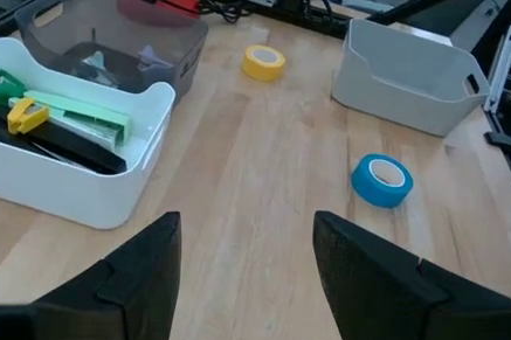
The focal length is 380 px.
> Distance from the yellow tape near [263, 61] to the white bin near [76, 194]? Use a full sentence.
The distance of the white bin near [76, 194] from the yellow tape near [263, 61] is about 36 cm.
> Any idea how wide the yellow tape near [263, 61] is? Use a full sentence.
The breadth of the yellow tape near [263, 61] is about 6 cm.
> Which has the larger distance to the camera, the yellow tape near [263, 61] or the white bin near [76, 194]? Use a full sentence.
Between the white bin near [76, 194] and the yellow tape near [263, 61], the one that lies farther from the camera is the yellow tape.
